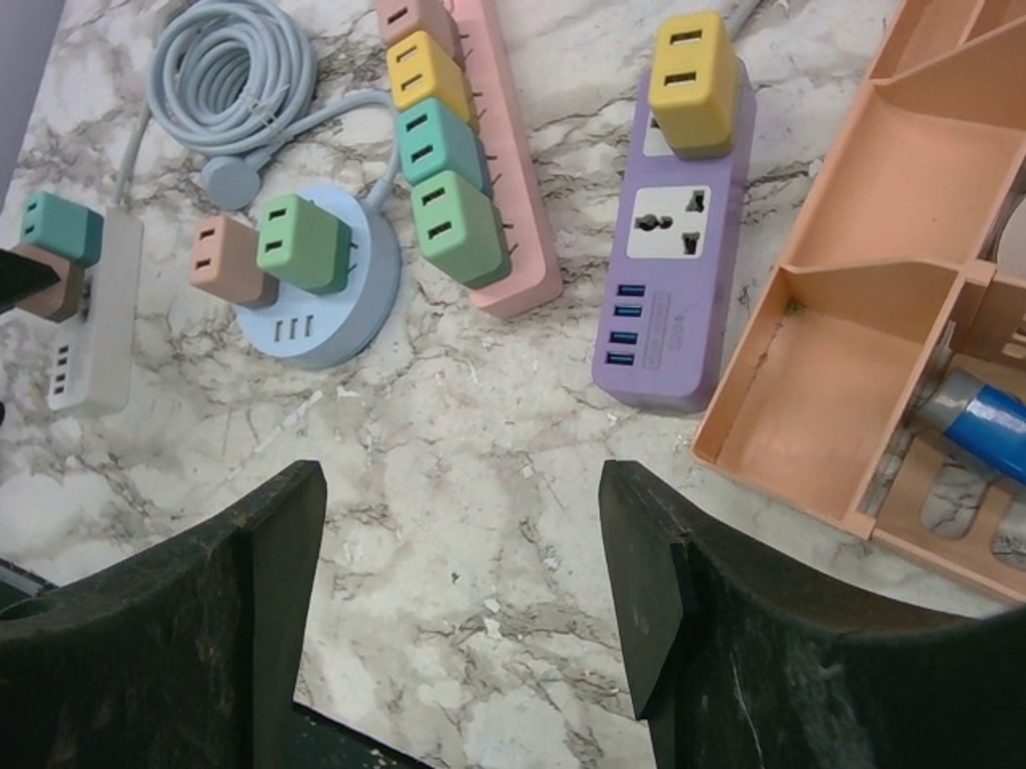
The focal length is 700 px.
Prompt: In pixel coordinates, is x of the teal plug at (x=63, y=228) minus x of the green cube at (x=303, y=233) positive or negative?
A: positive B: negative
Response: B

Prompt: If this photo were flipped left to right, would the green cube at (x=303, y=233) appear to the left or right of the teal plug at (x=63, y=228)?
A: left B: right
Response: A

